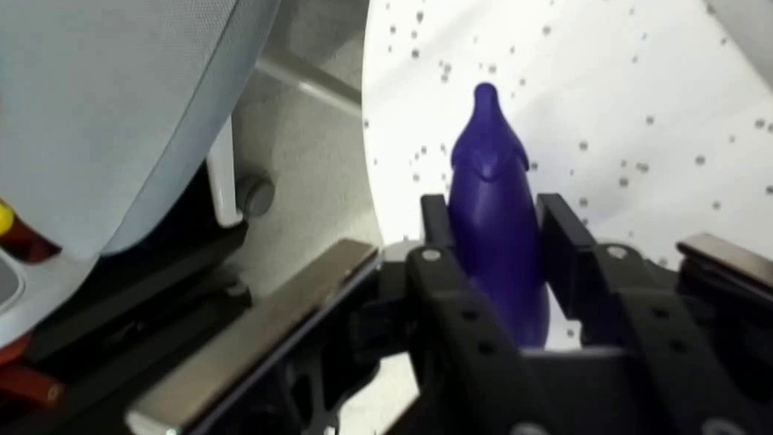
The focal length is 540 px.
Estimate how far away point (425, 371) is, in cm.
11.0
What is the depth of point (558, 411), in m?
0.078
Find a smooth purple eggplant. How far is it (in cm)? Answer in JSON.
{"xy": [494, 227], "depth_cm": 14.8}
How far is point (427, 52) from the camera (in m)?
0.219
